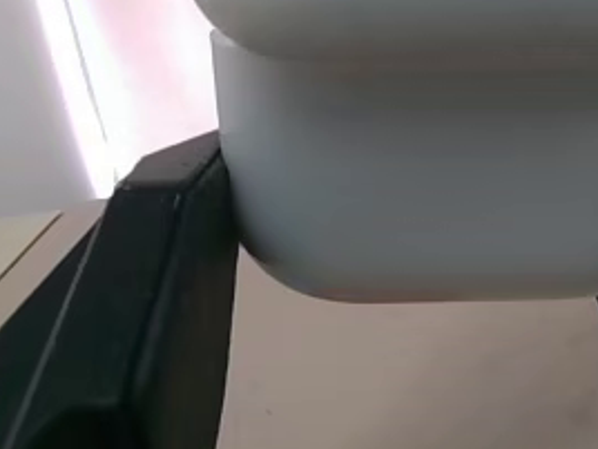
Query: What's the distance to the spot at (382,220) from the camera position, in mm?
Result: Approx. 88 mm.
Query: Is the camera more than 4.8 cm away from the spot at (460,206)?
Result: Yes.
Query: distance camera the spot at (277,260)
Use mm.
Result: Approx. 94 mm.
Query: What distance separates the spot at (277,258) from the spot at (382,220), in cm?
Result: Approx. 1.3 cm.
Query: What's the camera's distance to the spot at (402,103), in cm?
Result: Approx. 8.2 cm.
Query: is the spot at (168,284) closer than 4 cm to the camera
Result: No.
